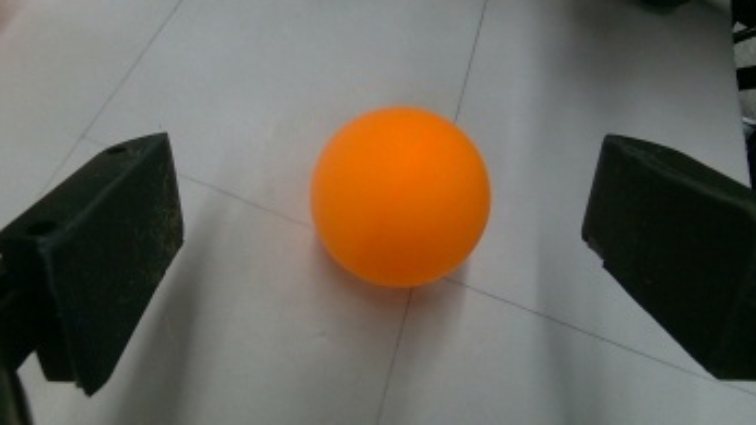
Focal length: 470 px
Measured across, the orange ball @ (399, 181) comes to 1.5 inches.
